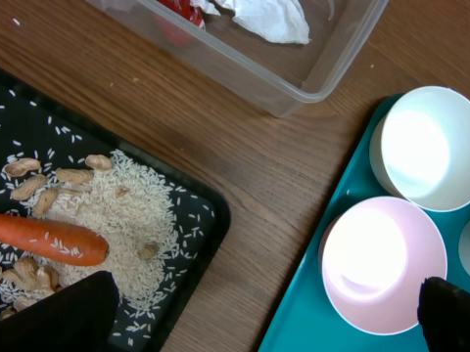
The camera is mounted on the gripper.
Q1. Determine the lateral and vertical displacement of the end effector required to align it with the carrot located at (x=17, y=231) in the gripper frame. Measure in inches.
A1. You'd move 7.9 inches left and 3.0 inches down.

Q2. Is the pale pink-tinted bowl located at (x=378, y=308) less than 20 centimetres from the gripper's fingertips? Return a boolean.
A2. false

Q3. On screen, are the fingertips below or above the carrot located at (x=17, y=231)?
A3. In the camera image, the fingertips are below the carrot located at (x=17, y=231).

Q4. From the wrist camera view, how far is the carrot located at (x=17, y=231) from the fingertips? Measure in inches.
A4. The carrot located at (x=17, y=231) is 10.0 inches away.

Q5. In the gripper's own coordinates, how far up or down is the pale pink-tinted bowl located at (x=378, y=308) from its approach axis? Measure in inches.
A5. Shift 7.0 inches down.

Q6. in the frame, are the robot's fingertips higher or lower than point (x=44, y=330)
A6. The robot's fingertips are higher in the frame.

